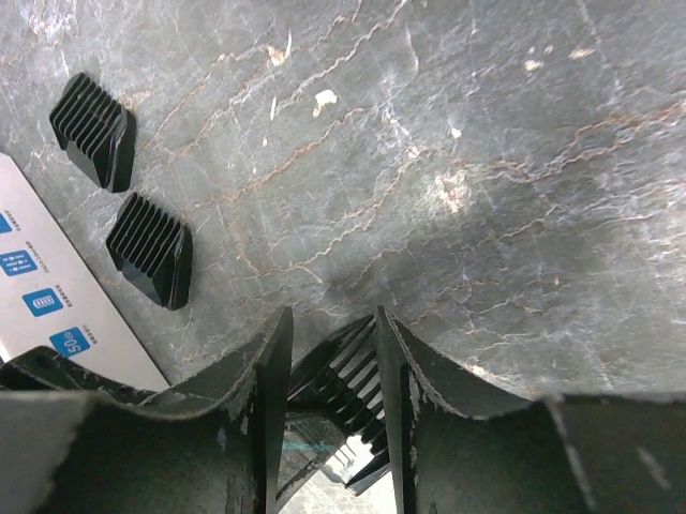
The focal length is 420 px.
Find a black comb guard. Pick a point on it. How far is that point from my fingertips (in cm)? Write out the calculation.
Where the fingertips would meet: at (335, 316), depth ≈ 14.9 cm
Black comb guard: at (93, 127), depth ≈ 19.8 cm
Forward = object depth − fingertip depth = 19.8 − 14.9 = 4.9 cm
Right of the fingertips ≈ -11.6 cm
Down from the fingertips ≈ -8.3 cm
Distance = √(forward² + right² + down²) = √(4.9² + (-11.6)² + (-8.3)²) = 15.1 cm
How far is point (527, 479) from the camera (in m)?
0.041
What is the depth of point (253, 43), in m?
0.150
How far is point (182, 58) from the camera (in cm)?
17.1
